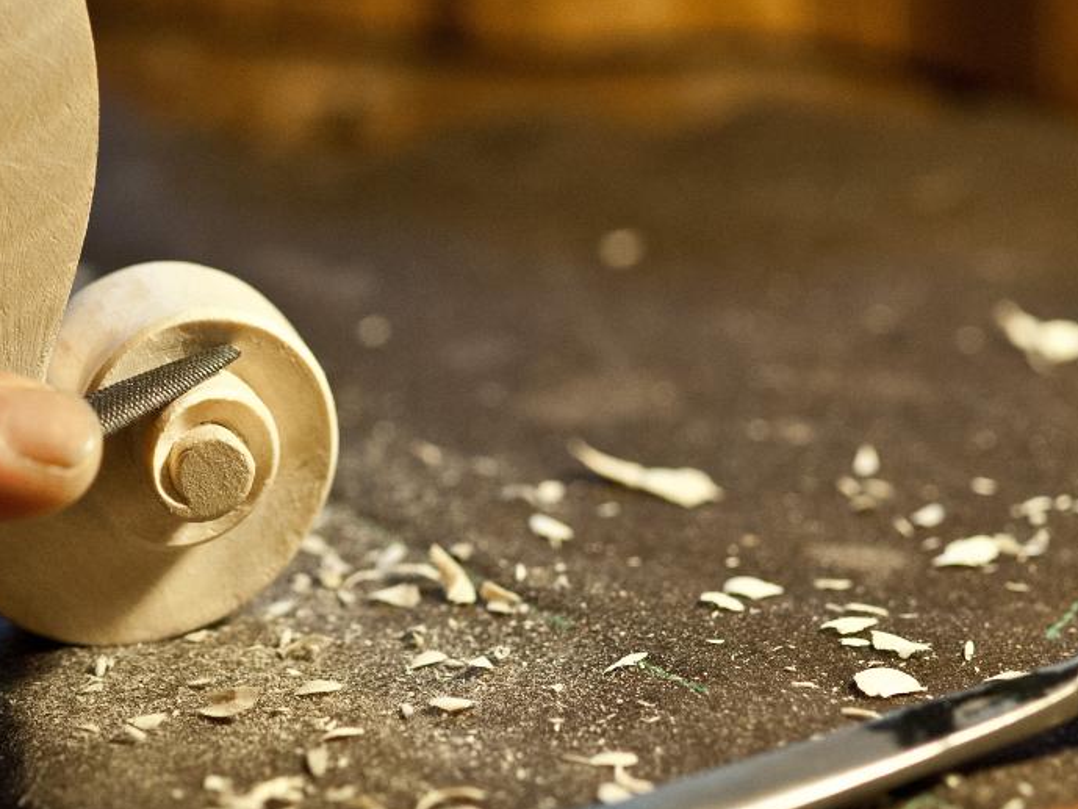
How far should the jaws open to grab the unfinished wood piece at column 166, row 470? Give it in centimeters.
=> 4.9 cm.
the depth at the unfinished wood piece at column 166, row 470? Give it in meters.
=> 0.317 m.
